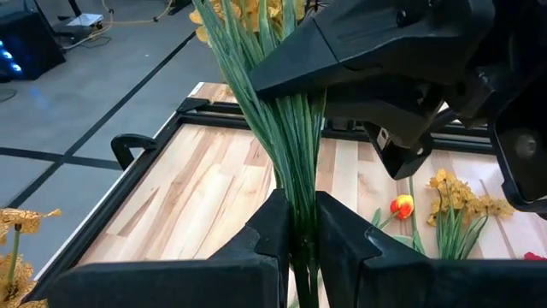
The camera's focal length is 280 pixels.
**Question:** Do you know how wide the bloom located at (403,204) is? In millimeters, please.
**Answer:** 35 millimetres

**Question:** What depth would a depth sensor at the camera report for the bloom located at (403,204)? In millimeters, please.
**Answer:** 438 millimetres

